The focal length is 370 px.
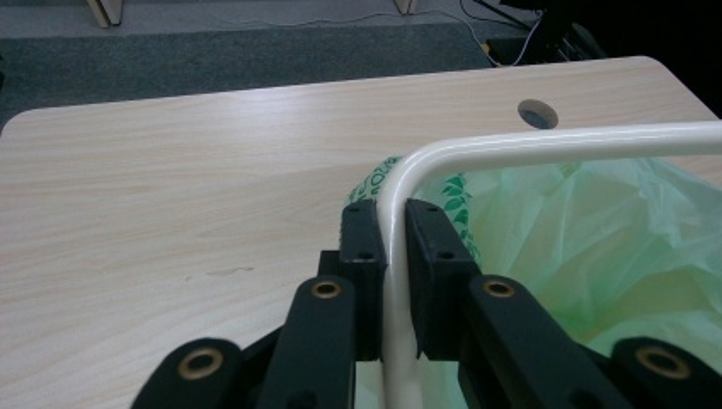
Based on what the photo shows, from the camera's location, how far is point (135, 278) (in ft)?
0.925

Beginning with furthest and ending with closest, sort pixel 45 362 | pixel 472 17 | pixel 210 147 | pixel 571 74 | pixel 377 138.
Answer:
pixel 472 17 → pixel 571 74 → pixel 377 138 → pixel 210 147 → pixel 45 362

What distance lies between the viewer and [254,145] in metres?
0.363

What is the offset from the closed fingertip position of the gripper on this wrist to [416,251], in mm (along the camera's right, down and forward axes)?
(3, 3, -30)

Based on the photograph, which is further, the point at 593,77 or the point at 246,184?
the point at 593,77

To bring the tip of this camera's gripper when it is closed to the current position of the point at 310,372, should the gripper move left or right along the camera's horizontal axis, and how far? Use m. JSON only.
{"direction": "left", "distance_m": 0.016}

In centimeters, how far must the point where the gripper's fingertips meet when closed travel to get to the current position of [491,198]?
10.2

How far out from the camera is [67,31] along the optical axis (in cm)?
133.3

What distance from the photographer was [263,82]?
1321 millimetres

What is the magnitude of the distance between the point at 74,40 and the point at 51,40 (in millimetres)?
68

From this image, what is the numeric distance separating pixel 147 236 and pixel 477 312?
0.307 m

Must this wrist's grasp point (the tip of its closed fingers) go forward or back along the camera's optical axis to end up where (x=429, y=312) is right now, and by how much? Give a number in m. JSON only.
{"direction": "back", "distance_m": 0.038}

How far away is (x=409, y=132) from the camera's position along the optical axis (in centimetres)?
39.8

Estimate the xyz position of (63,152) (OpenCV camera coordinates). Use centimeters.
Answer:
(-27.0, -4.8, 33.3)

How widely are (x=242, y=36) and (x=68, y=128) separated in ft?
4.129

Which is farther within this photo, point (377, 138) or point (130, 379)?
point (377, 138)

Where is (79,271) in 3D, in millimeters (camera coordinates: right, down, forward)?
(-215, 51, 280)

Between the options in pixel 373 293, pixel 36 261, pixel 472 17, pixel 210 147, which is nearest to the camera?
pixel 373 293

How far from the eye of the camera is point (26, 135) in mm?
338

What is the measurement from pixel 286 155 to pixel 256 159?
0.029 metres

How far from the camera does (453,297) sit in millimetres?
74

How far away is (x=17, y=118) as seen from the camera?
0.346 metres

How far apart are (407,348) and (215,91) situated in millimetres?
1363

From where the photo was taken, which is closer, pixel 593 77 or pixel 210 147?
pixel 210 147

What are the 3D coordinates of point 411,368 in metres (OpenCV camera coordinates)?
(0.011, 0.036, 0.080)

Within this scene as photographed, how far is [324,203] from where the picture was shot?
0.338m

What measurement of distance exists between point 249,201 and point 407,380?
0.906 ft
